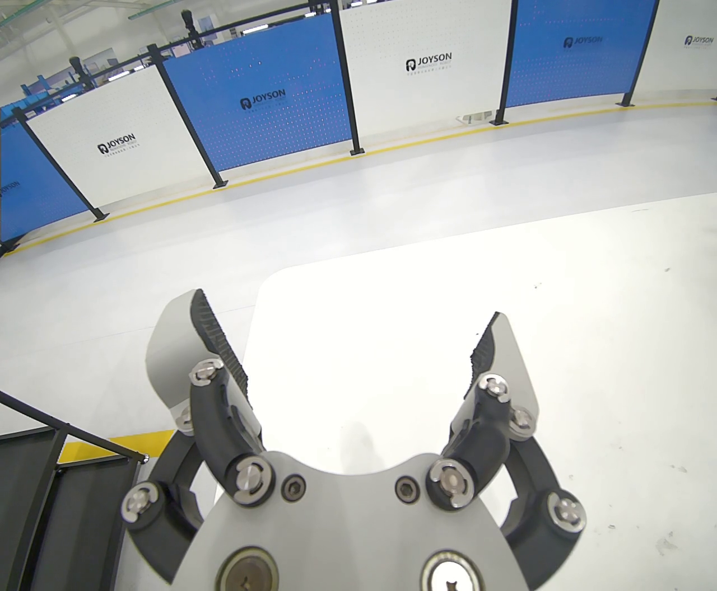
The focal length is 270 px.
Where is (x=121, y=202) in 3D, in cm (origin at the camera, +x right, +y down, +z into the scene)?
(-214.9, -95.0, 240.9)

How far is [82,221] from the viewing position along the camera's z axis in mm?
2481

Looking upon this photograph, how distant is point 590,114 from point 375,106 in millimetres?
2164

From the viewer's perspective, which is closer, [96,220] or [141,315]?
[141,315]

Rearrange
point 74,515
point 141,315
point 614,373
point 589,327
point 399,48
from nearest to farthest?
1. point 614,373
2. point 589,327
3. point 74,515
4. point 141,315
5. point 399,48

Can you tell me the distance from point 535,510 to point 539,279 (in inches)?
13.98

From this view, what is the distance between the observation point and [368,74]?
205.7 centimetres

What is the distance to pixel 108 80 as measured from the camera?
70.08 inches

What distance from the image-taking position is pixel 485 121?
8.152ft

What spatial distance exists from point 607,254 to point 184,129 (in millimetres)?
2756

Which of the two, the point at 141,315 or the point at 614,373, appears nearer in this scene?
the point at 614,373

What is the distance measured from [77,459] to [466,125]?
11.699ft

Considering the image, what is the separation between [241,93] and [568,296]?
8.420ft

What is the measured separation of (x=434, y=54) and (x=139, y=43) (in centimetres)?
270.9

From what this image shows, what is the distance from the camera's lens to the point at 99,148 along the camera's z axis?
80.18 inches

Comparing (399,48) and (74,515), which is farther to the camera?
(399,48)

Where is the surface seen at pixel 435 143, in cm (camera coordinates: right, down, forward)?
(78.9, -145.8, 240.2)

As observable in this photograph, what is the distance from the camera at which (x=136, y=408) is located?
1122 mm

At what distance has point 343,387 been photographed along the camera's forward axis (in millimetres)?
297

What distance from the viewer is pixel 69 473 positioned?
92.4 centimetres

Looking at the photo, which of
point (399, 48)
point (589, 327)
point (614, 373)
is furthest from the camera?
point (399, 48)

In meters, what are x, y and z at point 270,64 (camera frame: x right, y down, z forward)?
(-0.583, -1.778, 1.899)

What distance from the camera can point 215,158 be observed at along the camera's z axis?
89.47 inches
